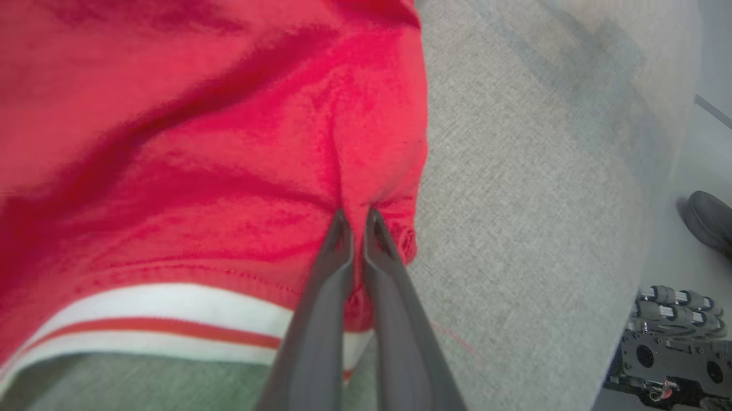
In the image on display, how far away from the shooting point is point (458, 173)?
0.388 ft

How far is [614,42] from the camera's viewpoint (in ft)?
0.559

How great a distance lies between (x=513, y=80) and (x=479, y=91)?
22 mm

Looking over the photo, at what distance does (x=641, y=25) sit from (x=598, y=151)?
0.442 feet

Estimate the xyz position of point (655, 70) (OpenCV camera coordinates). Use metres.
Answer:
(0.187, -0.082, 0.169)

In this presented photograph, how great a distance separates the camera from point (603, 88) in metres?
0.151

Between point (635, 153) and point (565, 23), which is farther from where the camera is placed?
point (565, 23)

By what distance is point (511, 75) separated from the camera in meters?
0.138

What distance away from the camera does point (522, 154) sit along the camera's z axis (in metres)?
0.127

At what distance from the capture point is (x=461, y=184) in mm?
117

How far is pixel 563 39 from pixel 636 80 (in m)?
0.054

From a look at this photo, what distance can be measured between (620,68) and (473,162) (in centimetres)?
13.1

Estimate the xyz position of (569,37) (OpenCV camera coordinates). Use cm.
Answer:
(12.1, -9.5, 15.9)

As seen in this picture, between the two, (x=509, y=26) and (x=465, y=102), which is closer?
(x=465, y=102)

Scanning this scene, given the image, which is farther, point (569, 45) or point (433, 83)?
point (569, 45)

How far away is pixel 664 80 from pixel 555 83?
9.7cm

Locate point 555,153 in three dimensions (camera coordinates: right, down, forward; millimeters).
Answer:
(91, -21, 132)

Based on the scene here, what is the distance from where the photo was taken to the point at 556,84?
0.143 metres

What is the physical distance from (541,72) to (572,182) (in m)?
0.061

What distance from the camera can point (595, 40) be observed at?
16.6cm

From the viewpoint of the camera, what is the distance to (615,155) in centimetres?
13.9
